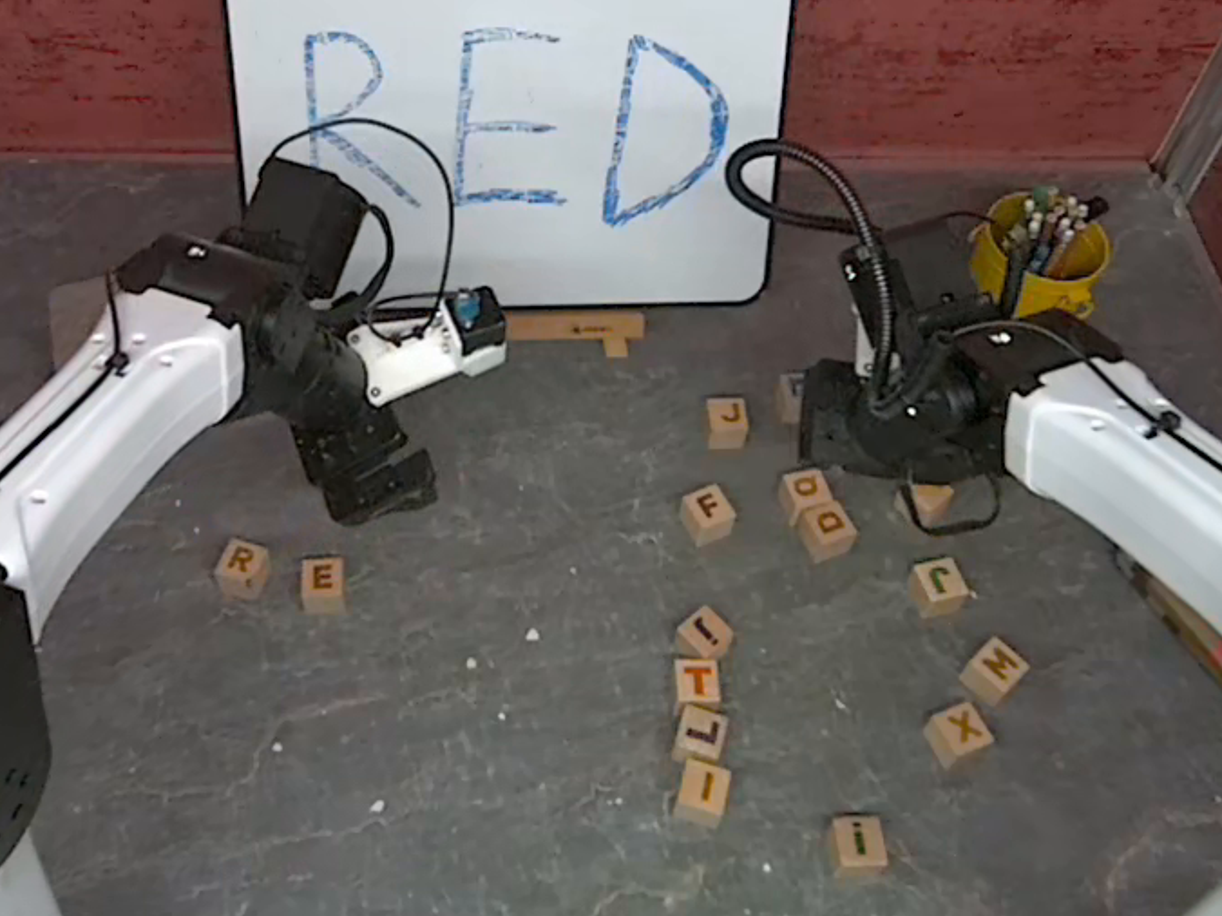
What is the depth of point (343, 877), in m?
0.836
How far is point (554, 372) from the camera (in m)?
1.085
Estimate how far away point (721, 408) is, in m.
1.032
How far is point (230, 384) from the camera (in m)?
0.619
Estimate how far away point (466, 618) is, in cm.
94.7
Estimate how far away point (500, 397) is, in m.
1.068
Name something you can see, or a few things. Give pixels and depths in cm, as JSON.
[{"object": "wooden block letter R", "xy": [241, 569], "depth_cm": 94.1}, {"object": "wooden block small i", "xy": [859, 842], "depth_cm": 82.3}, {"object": "wooden block letter M", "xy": [996, 667], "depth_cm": 89.8}, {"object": "wooden block letter X", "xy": [953, 735], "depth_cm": 86.7}, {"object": "wooden whiteboard stand", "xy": [616, 330], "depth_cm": 105.4}, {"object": "wooden block letter F", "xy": [710, 516], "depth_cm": 96.7}]
